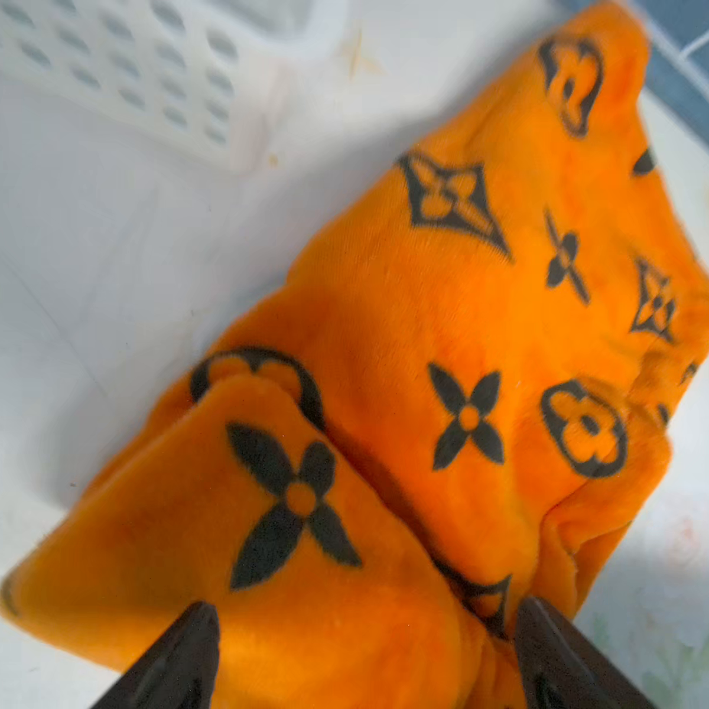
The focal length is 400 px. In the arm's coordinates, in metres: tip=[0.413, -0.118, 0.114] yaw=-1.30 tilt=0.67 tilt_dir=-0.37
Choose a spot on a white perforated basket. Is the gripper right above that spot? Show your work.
White perforated basket: at (182, 67)
Where the gripper would land: (326, 545)
Error right in the image ≈ -0.044 m
Error up in the image ≈ 0.141 m
Image right, in the arm's axes = (cos(yaw), sin(yaw)) = (cos(-1.30), sin(-1.30)) = (0.267, -0.964)
Image up, in the arm's axes = (-sin(yaw), cos(yaw)) = (0.964, 0.267)
Move = error right × image right + error up × image up = -0.044 × (0.267, -0.964) + 0.141 × (0.964, 0.267) = (0.124, 0.080) m
New position = tip + move = (0.413, -0.118) + (0.124, 0.080) = (0.537, -0.038) m
Distance to move = √(0.124² + 0.080²) = 0.148 m
Lined up (within 0.02 m)? 0.148 ≥ 0.02, so no
